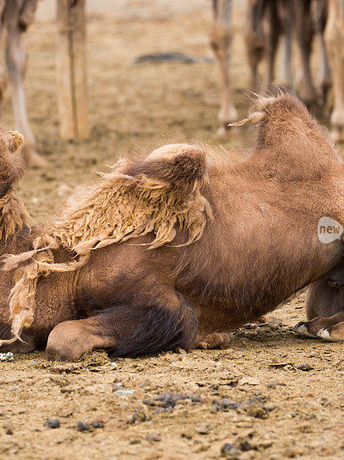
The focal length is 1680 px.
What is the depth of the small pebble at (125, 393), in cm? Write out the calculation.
Endpoints: (113, 392), (134, 392)
True size ≈ 9.8 cm
Size in pixels = 134 - 113 = 21 px
Depth = focal length × true size / size in pixels = 1680 × 9.8 / 21 = 784.0 cm
